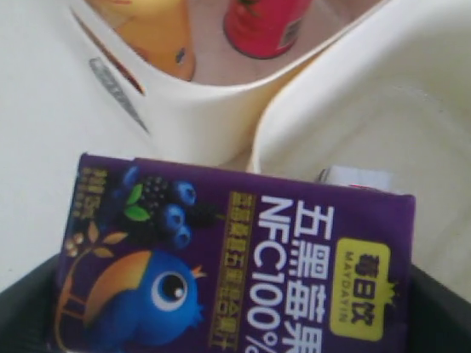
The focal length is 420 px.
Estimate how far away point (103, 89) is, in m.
0.353
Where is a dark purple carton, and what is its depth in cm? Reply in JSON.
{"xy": [236, 276], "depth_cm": 8.4}
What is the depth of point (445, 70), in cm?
34.2
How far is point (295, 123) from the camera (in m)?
0.272
